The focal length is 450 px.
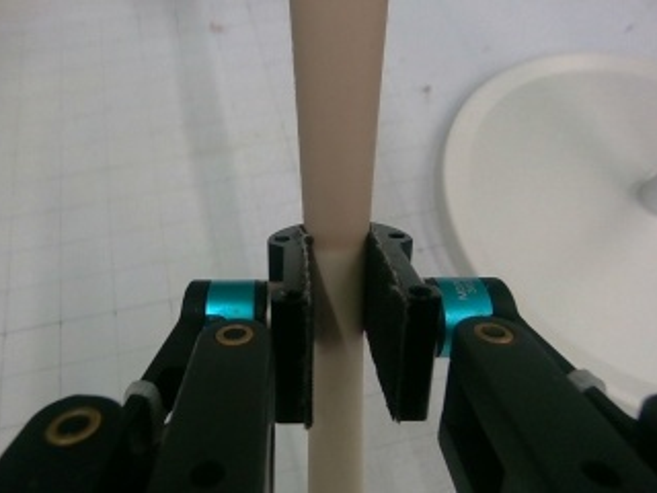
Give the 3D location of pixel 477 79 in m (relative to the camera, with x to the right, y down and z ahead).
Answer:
(0.089, -0.101, 0.277)

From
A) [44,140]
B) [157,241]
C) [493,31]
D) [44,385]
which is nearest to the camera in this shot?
[44,385]

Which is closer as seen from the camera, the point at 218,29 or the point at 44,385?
the point at 44,385

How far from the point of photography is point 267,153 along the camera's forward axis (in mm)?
237

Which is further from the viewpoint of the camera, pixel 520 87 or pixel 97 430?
pixel 520 87

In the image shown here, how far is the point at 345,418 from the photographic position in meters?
0.121

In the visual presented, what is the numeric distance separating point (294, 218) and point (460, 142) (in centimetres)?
9.5

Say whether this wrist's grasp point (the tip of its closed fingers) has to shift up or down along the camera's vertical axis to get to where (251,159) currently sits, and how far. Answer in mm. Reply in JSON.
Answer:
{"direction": "up", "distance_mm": 53}

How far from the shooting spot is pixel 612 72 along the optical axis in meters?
0.271

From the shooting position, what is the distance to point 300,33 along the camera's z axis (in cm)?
7.3

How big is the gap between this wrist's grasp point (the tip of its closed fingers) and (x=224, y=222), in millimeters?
115

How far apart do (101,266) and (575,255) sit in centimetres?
21.7

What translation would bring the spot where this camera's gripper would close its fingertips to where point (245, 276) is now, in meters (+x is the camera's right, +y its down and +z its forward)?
(-0.037, 0.007, 0.090)

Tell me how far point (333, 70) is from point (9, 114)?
24.5cm

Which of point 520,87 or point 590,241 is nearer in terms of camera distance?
point 590,241

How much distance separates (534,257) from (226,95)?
0.600ft

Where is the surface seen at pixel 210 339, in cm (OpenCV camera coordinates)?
(-1.8, 1.4, 6.5)

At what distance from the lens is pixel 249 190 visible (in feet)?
0.739

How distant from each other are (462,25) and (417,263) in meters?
0.180

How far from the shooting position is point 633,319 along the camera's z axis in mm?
199

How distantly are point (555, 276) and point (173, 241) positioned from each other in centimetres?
17.5

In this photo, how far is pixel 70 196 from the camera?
0.214 meters

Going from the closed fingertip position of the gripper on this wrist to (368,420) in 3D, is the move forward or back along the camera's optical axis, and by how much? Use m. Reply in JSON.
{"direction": "forward", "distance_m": 0.068}

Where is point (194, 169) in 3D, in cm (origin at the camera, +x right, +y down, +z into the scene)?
(-7.1, -4.0, 22.8)

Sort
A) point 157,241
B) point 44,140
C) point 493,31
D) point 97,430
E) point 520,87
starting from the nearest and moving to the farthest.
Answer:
1. point 97,430
2. point 157,241
3. point 44,140
4. point 520,87
5. point 493,31

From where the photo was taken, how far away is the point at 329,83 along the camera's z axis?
7.6cm

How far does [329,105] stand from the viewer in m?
0.078
